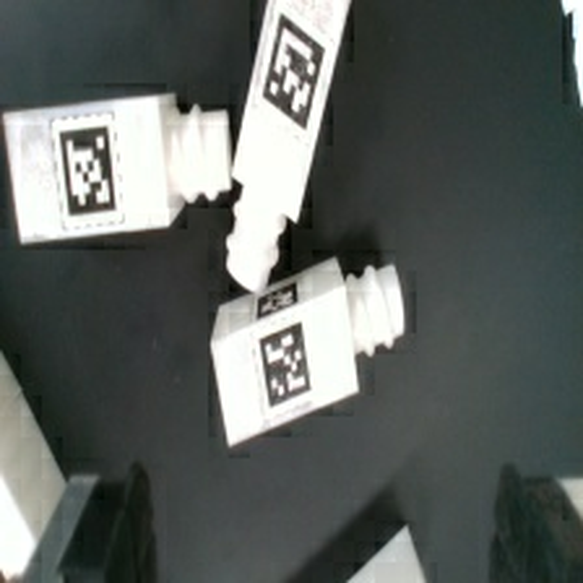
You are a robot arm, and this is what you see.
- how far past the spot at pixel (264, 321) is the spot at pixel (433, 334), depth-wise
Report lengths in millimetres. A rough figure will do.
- 34 mm
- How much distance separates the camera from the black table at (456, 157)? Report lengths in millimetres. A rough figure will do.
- 206 mm
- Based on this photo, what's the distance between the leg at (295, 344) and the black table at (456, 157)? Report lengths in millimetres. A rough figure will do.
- 97 mm
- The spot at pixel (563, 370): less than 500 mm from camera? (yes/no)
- yes
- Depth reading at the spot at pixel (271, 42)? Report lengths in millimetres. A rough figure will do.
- 166 mm
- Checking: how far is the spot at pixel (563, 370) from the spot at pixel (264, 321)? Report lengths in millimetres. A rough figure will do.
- 167 mm
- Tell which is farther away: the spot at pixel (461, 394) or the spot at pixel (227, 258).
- the spot at pixel (461, 394)
